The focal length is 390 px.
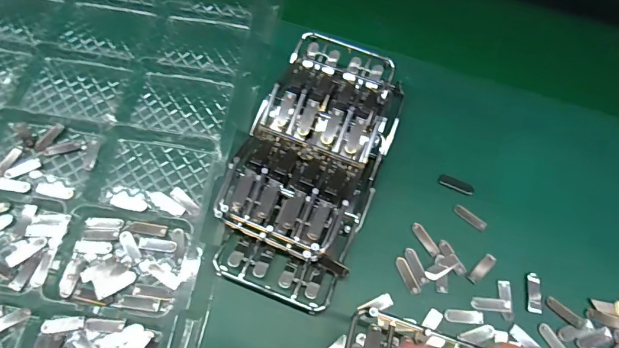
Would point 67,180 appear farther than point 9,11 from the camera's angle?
No

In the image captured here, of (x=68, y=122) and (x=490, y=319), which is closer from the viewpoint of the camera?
(x=490, y=319)

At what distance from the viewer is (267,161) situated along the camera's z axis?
11.64 inches

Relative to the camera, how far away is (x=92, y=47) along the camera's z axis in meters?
0.370

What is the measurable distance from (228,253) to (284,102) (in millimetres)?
124

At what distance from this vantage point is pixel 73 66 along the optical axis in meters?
0.364

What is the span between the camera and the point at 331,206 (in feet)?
0.918

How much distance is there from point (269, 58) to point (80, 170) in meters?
0.189

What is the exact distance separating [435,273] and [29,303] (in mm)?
287

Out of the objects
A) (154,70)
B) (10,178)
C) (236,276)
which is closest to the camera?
(236,276)

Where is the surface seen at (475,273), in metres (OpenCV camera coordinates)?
(0.126, 0.076, 0.300)

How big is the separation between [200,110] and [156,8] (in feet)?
0.418

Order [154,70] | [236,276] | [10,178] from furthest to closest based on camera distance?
[154,70], [10,178], [236,276]

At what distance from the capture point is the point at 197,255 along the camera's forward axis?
0.917 ft

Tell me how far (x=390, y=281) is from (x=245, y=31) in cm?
26.4

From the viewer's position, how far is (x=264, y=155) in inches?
11.69

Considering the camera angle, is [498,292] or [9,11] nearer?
[498,292]

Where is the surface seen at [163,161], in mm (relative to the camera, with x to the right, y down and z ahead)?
(-121, -10, 326)

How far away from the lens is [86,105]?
347mm

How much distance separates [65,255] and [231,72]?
0.202 m

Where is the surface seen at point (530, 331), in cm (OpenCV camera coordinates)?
(15.9, 11.3, 28.3)

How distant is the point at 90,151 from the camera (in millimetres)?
327

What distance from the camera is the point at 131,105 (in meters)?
0.348
